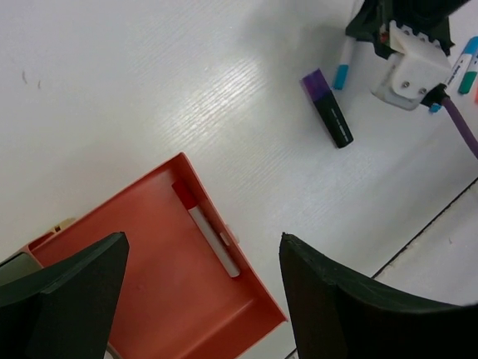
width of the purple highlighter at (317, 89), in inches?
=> Around 1.0 in across.
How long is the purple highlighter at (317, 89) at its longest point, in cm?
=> Probably 10.2 cm.
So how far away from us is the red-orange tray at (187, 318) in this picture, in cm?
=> Looks like 33.9 cm.
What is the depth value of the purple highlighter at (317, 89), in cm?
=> It's 41.0 cm away.
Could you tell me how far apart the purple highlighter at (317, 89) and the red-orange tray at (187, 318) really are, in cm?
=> My estimate is 31.5 cm.
